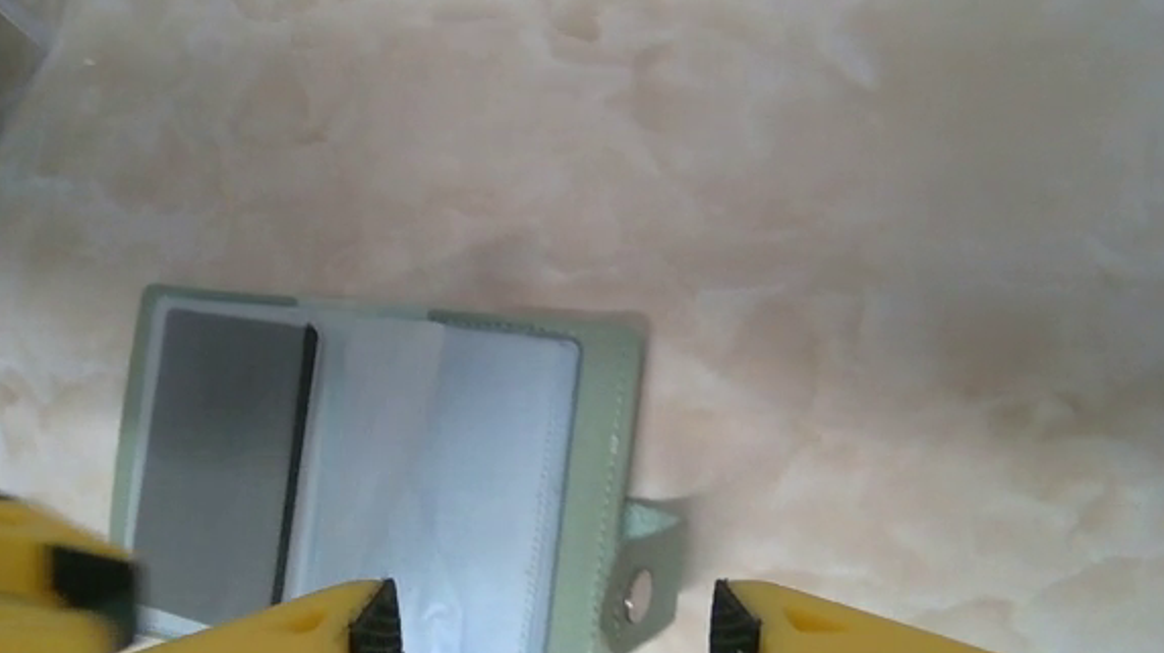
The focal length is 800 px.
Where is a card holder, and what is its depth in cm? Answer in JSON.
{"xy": [450, 503], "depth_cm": 20.1}
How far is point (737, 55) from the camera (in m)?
0.192
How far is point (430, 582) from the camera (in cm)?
20.0
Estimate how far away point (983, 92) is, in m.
0.172
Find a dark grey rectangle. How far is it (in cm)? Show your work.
Pixel: (216, 456)
Edge pixels: (191, 619), (235, 317)
Size in pixels = √((235 − 191)² + (619 − 317)²) = 305 px
Real size ≈ 8.9 cm
Distance = focal length × real size ÷ size in pixels = 800 × 8.9 ÷ 305 = 23.3 cm
